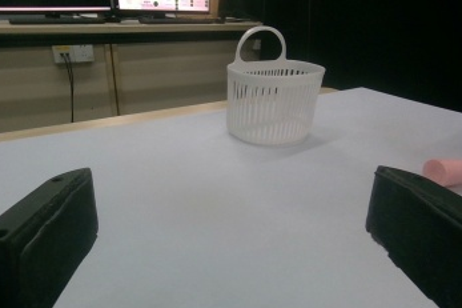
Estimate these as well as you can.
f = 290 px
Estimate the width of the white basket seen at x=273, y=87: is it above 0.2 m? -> no
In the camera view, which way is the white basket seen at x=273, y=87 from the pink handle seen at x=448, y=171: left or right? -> left
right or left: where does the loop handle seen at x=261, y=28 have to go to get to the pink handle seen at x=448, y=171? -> right
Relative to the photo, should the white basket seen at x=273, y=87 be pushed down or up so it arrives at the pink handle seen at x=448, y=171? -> down
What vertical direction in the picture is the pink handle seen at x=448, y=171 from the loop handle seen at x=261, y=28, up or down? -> down
